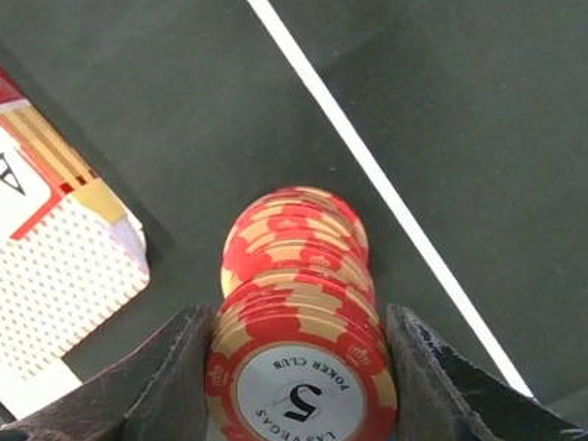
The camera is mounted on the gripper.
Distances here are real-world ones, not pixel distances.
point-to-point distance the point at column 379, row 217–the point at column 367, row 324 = 2.9 in.
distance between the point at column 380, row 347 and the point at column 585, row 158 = 3.8 in.
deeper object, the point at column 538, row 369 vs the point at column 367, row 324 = The point at column 538, row 369.
